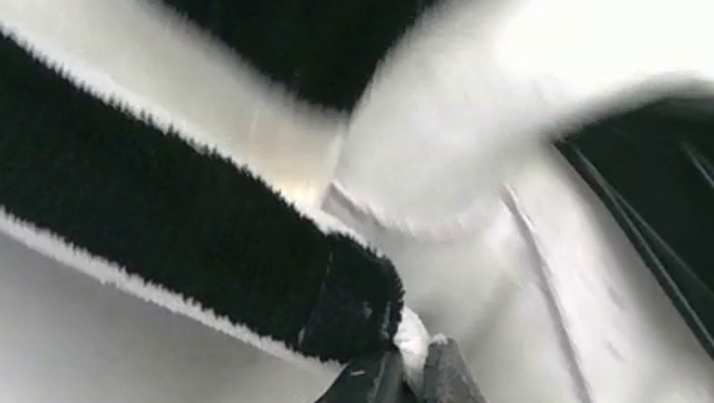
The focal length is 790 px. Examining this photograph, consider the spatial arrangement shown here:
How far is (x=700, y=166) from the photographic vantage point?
0.567 feet

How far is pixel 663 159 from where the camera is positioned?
178 millimetres

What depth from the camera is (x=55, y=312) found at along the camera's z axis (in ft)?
0.972

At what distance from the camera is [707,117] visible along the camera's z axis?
169 millimetres

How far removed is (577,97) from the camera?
19.5cm

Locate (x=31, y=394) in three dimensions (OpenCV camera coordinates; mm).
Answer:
(-113, 68, 285)

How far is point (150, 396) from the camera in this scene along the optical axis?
0.302 meters

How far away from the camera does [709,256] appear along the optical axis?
0.178 metres

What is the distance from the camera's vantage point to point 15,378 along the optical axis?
28.4 centimetres

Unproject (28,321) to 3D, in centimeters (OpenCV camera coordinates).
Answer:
(-11.5, 4.3, 29.1)
